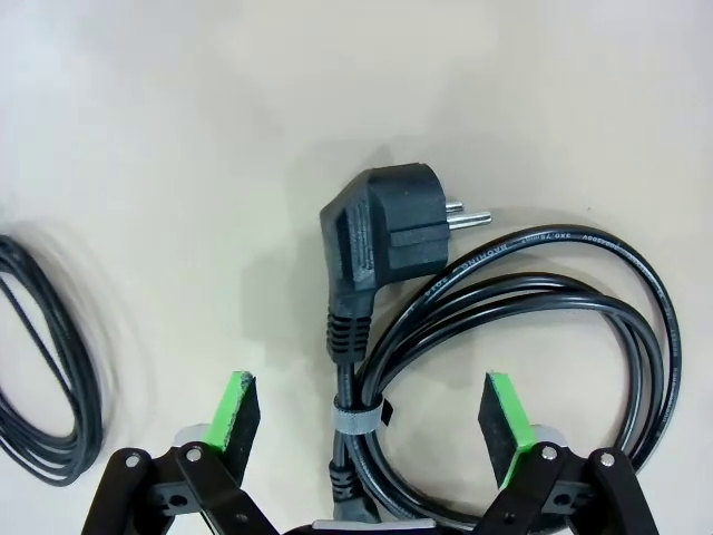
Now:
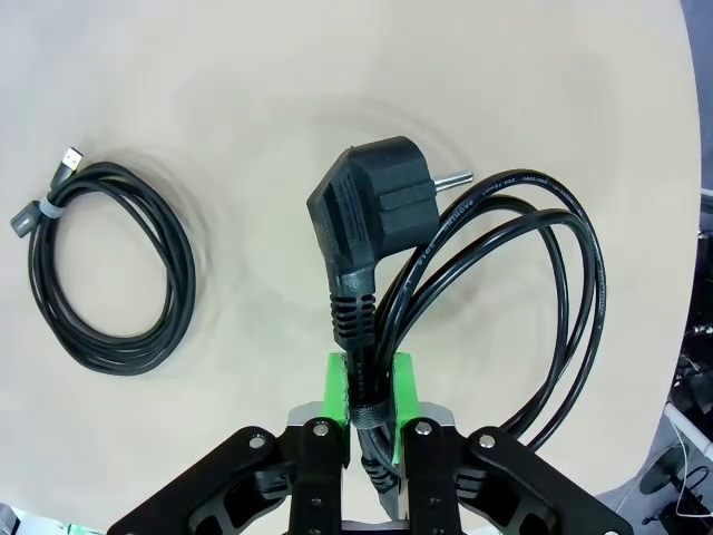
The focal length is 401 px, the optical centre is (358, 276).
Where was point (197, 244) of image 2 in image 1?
[101, 356]
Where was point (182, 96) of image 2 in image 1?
[77, 158]
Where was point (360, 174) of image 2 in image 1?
moved
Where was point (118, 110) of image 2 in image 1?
[20, 172]
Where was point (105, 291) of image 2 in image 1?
[25, 380]
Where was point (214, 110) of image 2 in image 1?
[110, 182]
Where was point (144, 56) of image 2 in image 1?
[44, 101]
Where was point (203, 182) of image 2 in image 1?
[101, 280]
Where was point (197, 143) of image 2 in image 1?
[93, 226]
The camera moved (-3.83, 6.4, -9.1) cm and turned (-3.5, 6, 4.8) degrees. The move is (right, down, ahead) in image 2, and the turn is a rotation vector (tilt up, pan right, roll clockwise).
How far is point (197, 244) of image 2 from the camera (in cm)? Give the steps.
In image 1: (101, 356)
Lens distortion: too large to triangulate
Depth by eye ≈ 25.3 cm
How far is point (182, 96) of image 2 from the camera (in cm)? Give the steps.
In image 1: (77, 158)
Lens distortion: too large to triangulate
Depth by eye ≈ 22.3 cm
